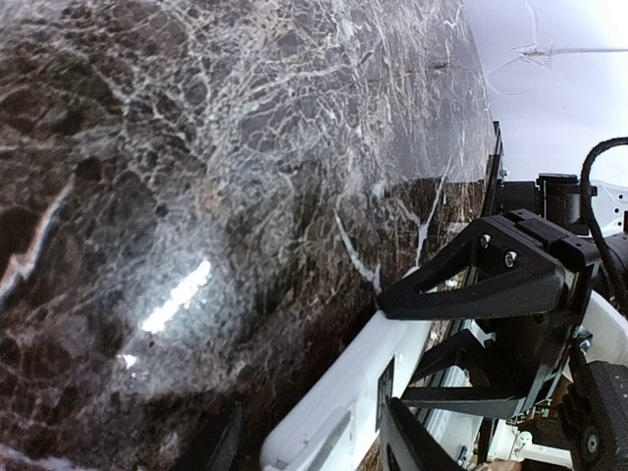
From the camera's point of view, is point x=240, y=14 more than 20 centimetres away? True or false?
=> False
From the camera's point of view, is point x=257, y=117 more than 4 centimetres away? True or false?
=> True
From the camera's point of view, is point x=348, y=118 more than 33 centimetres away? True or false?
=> False
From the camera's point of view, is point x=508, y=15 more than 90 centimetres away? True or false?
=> False
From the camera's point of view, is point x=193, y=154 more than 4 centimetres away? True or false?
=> True
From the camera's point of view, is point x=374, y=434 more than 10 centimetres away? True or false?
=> True
